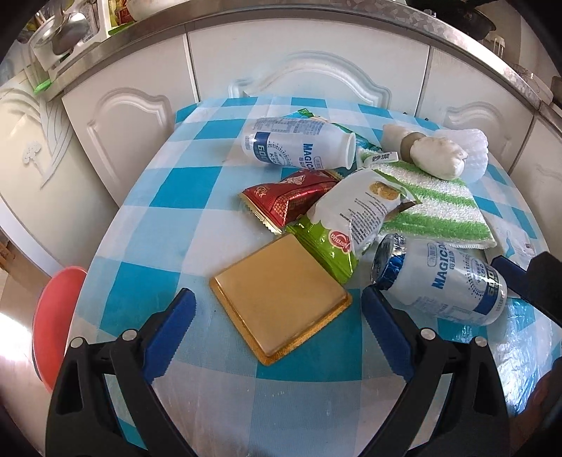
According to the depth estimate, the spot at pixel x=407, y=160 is 6.4 inches from the camera.
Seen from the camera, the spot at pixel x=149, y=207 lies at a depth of 6.5 inches.
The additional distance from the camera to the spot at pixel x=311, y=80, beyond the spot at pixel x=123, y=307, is 7.1 inches.
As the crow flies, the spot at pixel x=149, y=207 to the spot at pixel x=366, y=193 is 6.8 inches.
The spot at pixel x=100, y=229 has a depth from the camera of 22.4 inches.
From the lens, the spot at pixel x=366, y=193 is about 4.7 inches away.
